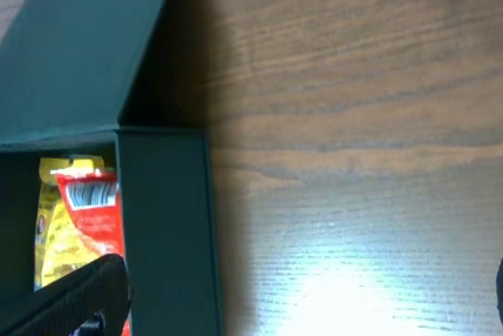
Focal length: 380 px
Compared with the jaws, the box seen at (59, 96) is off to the left.
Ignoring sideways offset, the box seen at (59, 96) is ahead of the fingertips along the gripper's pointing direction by 6.8 in.
